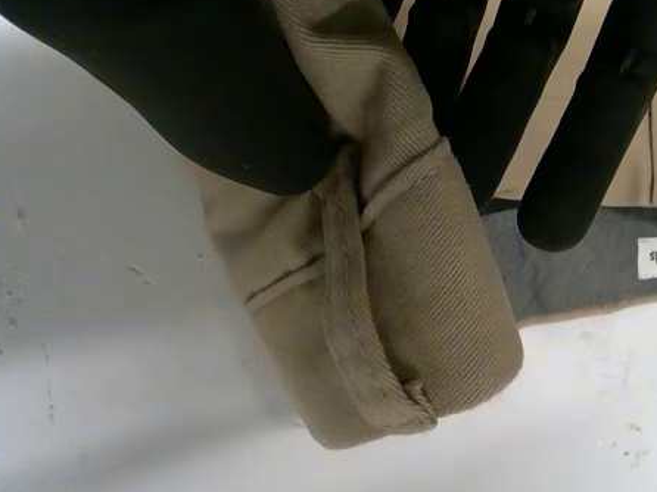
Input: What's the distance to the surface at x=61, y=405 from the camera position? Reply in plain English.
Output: 5.7 in.
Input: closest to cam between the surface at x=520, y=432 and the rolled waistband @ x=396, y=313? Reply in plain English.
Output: Should be the rolled waistband @ x=396, y=313.
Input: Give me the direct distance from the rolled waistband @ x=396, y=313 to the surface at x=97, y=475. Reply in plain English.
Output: Roughly 3.7 in.
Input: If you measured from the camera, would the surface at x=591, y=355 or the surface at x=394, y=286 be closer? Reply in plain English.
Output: The surface at x=394, y=286, it seems.
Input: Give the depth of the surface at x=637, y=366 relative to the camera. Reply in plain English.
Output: Somewhere near 8.9 in.
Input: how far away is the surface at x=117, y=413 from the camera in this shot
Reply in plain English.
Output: Roughly 5.9 in.
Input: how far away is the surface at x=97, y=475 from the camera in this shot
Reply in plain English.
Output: Depth: 5.8 in.
